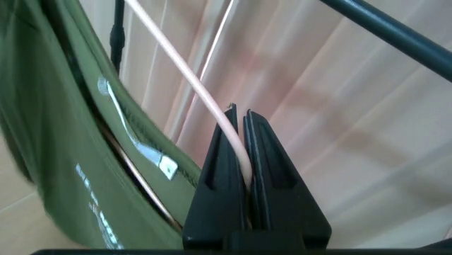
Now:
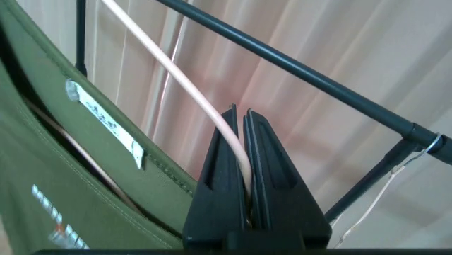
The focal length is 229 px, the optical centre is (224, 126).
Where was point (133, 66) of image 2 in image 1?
[173, 33]
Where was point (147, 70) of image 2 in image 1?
[189, 39]
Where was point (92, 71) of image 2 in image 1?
[127, 35]
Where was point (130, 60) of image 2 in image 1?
[171, 26]
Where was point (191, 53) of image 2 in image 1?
[244, 23]
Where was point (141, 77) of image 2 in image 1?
[181, 46]
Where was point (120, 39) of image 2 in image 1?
out of view
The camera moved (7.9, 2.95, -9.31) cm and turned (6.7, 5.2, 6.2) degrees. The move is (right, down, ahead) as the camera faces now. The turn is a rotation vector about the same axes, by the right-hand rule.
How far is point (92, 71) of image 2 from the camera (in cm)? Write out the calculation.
Same point in image 1: (127, 35)
Lens distortion: small
With the camera's turn undone = (127, 35) rotated by (-6.7, -5.2, -6.2) degrees = (98, 73)
Disparity in x = 98 − 92 = 6 px, too small to triangulate
Depth by eye ≈ 96.7 cm
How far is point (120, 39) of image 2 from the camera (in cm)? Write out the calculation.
Same point in image 1: out of view, so can't triangulate
Depth by eye ≈ 79.9 cm
